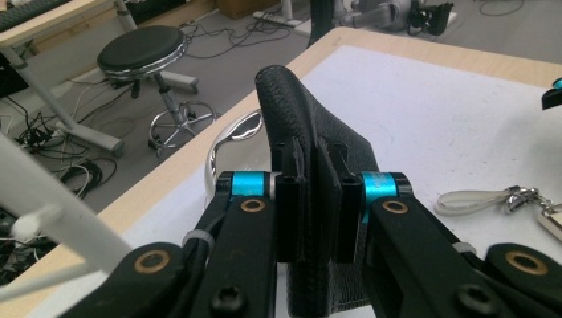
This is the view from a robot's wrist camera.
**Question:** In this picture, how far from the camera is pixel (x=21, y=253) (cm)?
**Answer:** 106.9

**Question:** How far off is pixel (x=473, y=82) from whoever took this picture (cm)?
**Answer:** 44.9

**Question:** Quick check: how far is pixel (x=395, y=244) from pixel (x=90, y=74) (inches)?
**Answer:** 98.0

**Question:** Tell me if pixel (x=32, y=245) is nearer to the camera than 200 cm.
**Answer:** Yes.

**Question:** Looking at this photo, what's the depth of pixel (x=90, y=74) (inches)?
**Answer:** 80.3

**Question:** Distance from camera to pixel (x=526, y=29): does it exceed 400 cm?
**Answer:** No.

